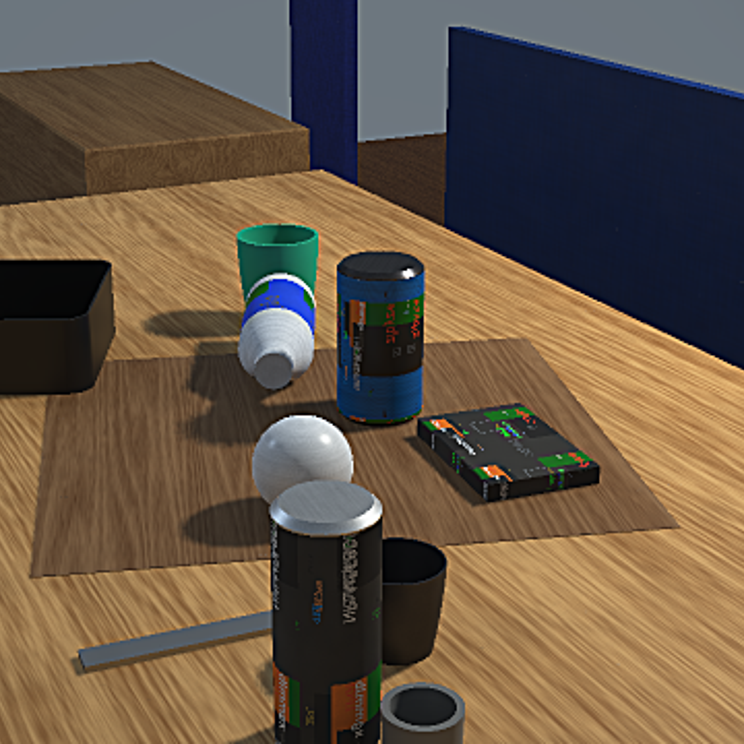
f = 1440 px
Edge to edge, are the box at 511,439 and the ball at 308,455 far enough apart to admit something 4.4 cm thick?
Yes
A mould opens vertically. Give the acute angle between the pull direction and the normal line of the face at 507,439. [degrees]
Around 0 degrees
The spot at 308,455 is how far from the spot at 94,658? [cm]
Around 20.1 cm
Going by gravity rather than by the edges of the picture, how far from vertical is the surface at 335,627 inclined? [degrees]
Around 0 degrees
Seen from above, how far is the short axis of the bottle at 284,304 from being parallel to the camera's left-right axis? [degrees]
Around 1 degree
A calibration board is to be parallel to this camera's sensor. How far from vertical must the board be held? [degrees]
Around 21 degrees
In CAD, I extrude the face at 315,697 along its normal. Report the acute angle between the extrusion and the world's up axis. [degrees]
Around 90 degrees
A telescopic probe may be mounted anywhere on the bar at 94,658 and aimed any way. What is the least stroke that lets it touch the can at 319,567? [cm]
Around 7.9 cm
